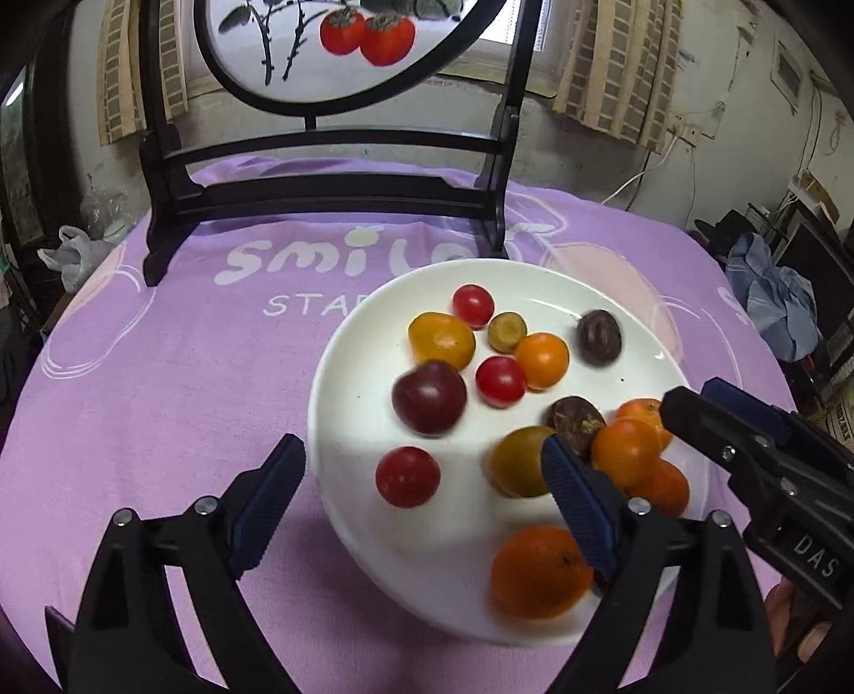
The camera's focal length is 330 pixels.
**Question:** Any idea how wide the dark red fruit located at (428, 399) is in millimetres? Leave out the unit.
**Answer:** 36

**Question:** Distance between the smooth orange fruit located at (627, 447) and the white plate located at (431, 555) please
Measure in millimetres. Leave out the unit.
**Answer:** 108

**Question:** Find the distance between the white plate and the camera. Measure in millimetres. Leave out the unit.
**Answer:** 135

